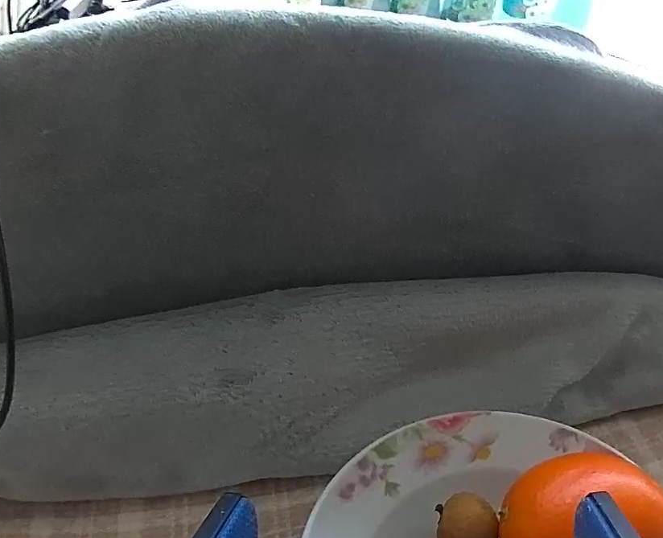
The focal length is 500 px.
1. what is distance of the spot at 475,48 to the camera
(in cm) Answer in a sentence.
The z-distance from the camera to the spot at 475,48 is 20 centimeters.
2. Which sits closer to the camera, the spot at 132,82 or the spot at 542,272, in this frame? Answer in a sentence.
Comparing the spot at 132,82 with the spot at 542,272, the nearer to the camera is the spot at 132,82.
3. Give the 3D distance separating the spot at 475,48 and the spot at 518,462. (in cm) Answer in a sentence.
The estimated distance from the spot at 518,462 to the spot at 475,48 is 19 centimeters.
4. How far back from the lens is the spot at 358,209, in cm? Answer in a sentence.
The distance between the lens and the spot at 358,209 is 22 centimeters.
5. What's the camera depth reading for the spot at 327,453, in cm? Answer in a sentence.
The estimated depth of the spot at 327,453 from the camera is 21 centimeters.
